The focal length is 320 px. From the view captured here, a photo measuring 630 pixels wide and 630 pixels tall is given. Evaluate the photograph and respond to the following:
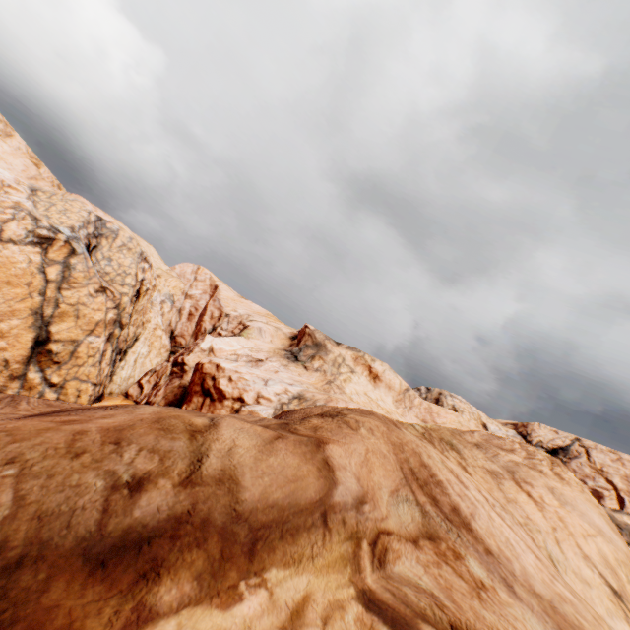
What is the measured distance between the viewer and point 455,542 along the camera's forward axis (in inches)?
192

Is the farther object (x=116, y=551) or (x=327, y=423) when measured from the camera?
(x=327, y=423)

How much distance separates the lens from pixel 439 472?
6.65 m

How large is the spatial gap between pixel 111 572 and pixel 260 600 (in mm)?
1401

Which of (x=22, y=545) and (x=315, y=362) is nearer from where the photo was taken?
(x=22, y=545)

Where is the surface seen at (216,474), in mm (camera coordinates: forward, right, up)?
(3863, -1213, -1962)

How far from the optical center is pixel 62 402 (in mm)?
10445

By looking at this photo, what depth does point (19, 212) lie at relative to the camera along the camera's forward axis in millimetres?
22547

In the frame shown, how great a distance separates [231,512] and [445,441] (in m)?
8.75

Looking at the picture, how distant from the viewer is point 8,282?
866 inches

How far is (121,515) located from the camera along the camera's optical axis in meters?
3.20

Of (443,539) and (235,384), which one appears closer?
(443,539)

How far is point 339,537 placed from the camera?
3.96m

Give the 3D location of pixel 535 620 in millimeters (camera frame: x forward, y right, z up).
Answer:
(4082, 2864, -3961)

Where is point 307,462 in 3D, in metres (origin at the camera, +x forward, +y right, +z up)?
(4.57, -0.11, -2.13)

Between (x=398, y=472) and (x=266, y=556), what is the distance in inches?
130

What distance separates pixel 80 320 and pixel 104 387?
25.9 ft

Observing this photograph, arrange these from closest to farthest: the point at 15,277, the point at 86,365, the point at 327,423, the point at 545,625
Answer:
the point at 545,625, the point at 327,423, the point at 15,277, the point at 86,365

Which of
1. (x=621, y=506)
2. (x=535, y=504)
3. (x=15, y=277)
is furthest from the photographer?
(x=621, y=506)

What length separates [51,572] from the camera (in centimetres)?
266

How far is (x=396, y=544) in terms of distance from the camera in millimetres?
4398

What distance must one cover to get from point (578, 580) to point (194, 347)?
1276 inches

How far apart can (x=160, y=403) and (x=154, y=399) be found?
4.37 ft
